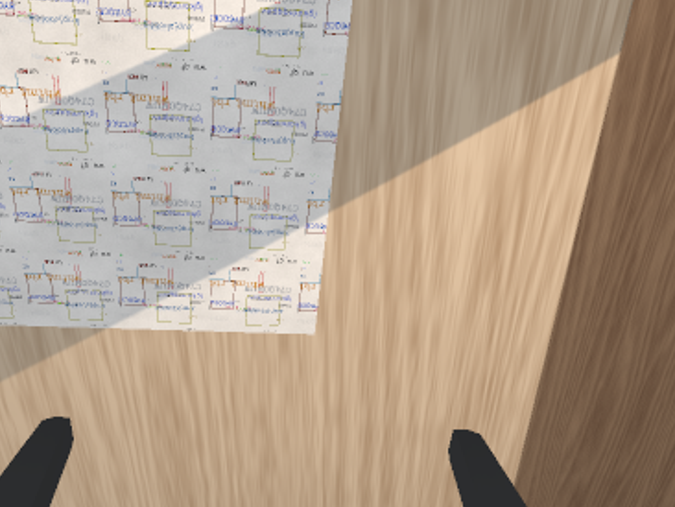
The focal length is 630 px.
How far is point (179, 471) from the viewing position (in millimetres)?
476

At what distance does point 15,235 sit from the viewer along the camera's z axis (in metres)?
0.37

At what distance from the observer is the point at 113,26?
0.32 meters

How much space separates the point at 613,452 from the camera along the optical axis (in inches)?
66.06

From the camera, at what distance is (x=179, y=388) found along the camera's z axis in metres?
0.44

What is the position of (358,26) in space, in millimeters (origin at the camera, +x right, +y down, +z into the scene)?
(10, -118, 338)

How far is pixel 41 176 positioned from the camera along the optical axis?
353mm

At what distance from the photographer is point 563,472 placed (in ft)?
5.56

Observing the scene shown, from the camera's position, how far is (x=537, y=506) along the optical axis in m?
1.75

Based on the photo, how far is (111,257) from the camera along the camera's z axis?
1.254ft

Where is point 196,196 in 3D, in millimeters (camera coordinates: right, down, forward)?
(-84, -34, 371)

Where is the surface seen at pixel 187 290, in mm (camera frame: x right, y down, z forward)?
(-98, 24, 400)
